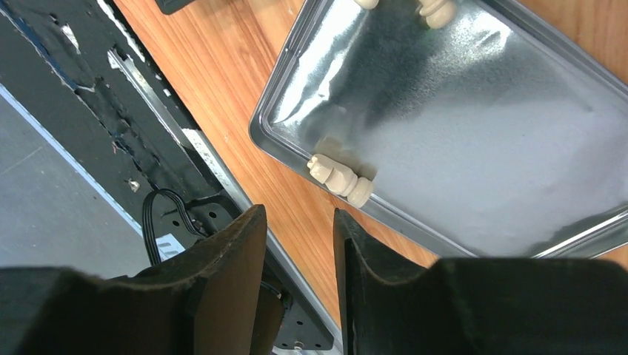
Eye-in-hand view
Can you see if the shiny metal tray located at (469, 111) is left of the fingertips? nope
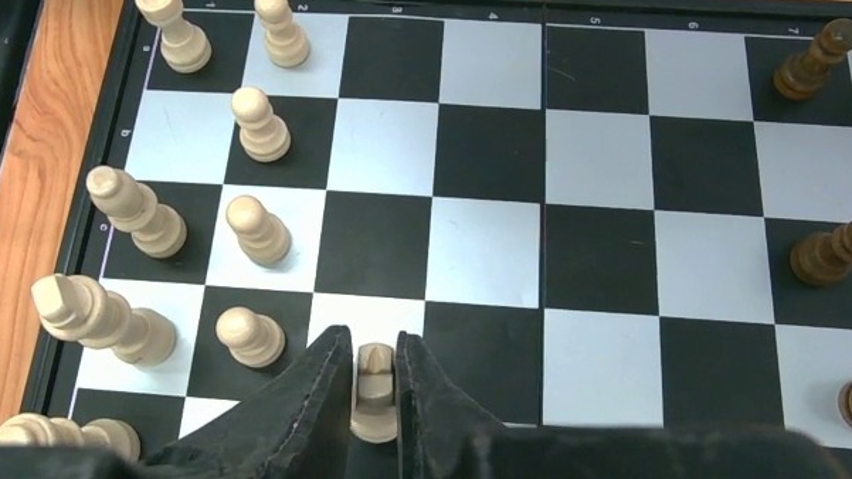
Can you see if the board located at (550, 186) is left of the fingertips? nope
